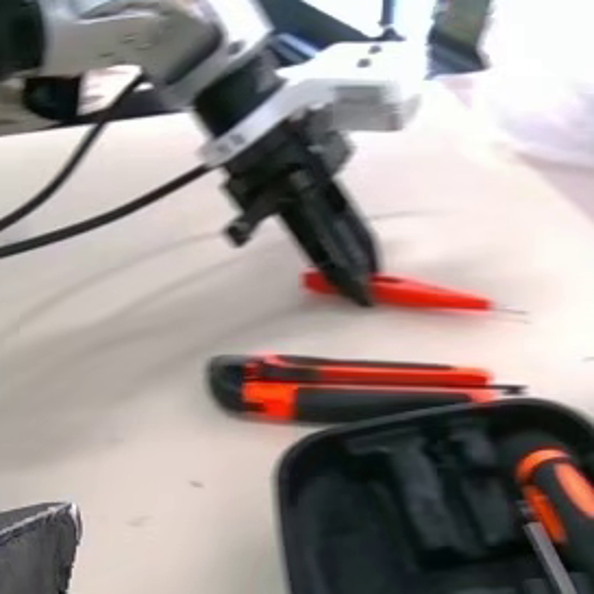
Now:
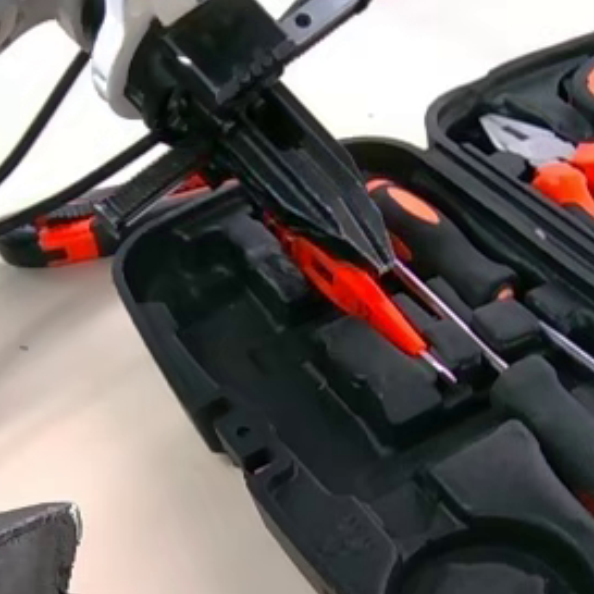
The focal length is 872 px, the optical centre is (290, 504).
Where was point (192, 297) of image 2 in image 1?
[343, 505]
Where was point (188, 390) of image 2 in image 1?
out of view
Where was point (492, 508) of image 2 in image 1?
out of view
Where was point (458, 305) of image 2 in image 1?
out of view
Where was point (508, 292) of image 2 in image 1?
out of view
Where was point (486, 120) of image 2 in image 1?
out of view
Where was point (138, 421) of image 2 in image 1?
out of view
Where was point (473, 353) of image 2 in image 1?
out of view
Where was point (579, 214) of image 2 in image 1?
out of view
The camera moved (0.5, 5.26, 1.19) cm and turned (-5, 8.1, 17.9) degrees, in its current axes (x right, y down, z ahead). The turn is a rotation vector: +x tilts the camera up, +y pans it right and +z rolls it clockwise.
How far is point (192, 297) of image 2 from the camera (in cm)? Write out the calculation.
Same point in image 1: (343, 505)
Lens distortion: small
With the camera's turn undone = (343, 505) rotated by (5, -8.1, -17.9) degrees = (207, 433)
Parallax in y = 433 - 297 = 136 px
Pixels from centre = 433 - 504 = -71 px
Depth = (focal length · move down - pixels from centre · move ahead) / parallax = (872 · 5.26 - (-71) · 1.19) / 136 = (4586.72 - (-84.49)) / 136 = 4671.21 / 136 = 34.3 cm
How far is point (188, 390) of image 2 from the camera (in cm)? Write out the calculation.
Same point in image 1: out of view, so can't triangulate
Depth by eye ≈ 28.5 cm
